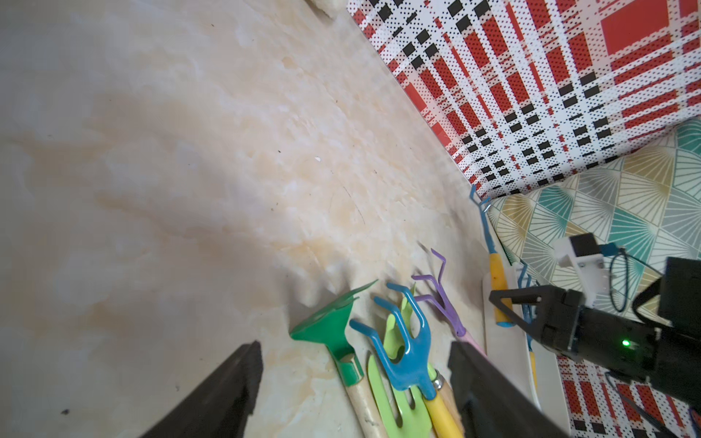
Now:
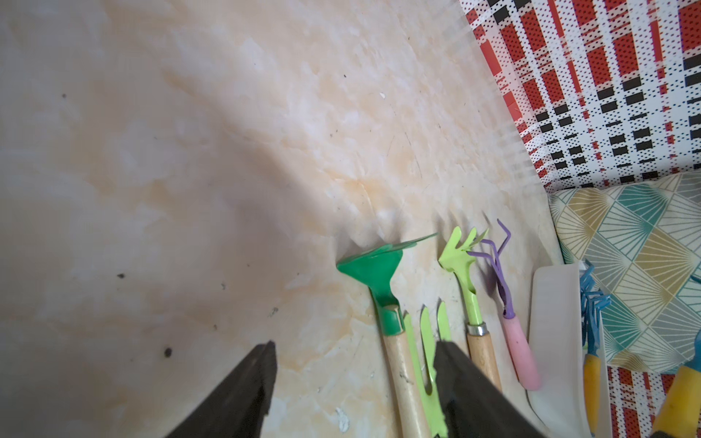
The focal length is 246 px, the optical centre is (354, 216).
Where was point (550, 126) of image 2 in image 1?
[475, 147]
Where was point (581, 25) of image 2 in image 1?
[480, 68]
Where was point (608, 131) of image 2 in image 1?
[519, 146]
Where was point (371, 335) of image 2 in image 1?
[333, 389]
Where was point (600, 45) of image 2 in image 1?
[498, 81]
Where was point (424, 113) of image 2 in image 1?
[359, 164]
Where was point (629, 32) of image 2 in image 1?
[516, 71]
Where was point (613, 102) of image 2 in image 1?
[518, 123]
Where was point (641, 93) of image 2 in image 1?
[536, 115]
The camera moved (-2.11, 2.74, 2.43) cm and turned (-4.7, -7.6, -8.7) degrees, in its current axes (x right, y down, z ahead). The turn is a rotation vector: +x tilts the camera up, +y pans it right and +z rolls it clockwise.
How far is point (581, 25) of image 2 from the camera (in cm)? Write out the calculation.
In image 1: (480, 68)
Lens distortion: small, but non-square pixels can throw off triangulation
Depth by eye ≈ 42.3 cm
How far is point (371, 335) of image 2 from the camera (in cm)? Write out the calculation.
In image 1: (333, 389)
Lens distortion: small, but non-square pixels can throw off triangulation
Depth by eye ≈ 18.5 cm
